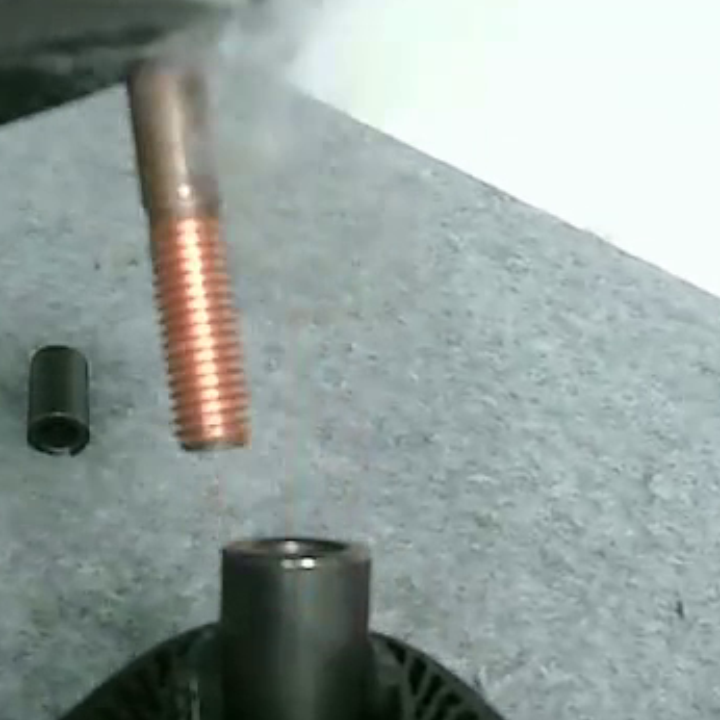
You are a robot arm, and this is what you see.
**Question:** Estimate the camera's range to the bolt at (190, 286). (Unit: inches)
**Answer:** Roughly 4.4 in.

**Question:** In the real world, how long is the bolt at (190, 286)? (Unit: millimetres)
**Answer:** Roughly 46 mm.

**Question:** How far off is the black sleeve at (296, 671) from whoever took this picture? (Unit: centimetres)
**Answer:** Roughly 11.6 cm.

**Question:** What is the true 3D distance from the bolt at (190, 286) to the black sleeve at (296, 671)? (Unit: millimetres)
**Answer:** Roughly 49 mm.

